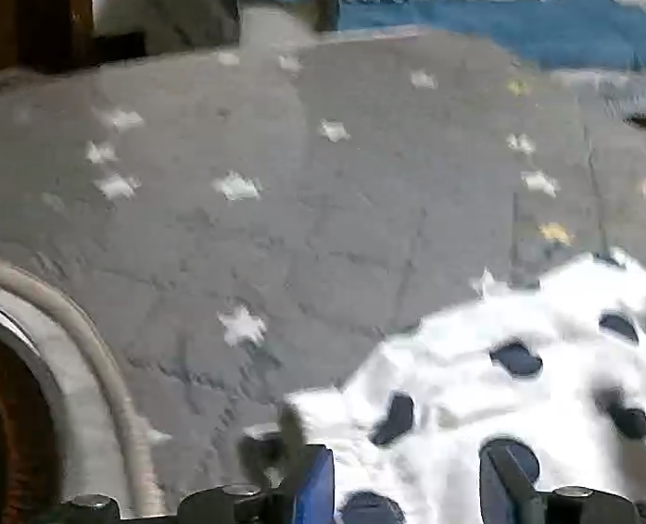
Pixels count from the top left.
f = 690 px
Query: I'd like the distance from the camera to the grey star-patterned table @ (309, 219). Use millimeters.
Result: 381
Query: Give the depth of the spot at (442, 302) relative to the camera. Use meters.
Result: 0.332
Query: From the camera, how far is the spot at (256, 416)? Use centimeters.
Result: 26.7
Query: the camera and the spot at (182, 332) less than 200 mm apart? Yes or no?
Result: no
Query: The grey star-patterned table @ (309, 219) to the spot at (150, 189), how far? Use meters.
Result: 0.096
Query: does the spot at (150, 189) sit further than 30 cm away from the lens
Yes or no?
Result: yes
